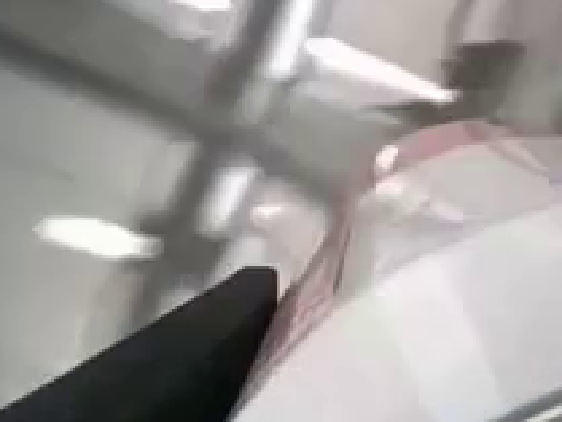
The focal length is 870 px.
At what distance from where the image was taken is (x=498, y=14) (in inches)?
11.57

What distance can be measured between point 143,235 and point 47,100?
0.058 metres

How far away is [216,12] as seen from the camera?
314 millimetres

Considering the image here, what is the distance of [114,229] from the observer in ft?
1.094

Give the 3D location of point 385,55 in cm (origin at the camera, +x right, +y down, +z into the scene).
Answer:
(3.7, -5.5, 30.4)

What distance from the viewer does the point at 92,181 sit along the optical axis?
0.332 metres

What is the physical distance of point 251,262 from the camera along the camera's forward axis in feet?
1.067

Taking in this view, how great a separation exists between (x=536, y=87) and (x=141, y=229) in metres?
0.150

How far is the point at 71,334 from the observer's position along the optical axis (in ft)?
1.131

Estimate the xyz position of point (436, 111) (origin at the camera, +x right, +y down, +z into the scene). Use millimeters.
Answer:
(55, -35, 304)

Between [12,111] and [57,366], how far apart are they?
0.311 ft

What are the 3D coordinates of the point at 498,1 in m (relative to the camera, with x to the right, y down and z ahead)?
(0.076, -0.073, 0.293)

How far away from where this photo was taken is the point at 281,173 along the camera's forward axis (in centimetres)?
31.6

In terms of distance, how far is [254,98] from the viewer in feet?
1.034

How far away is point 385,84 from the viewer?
306 mm
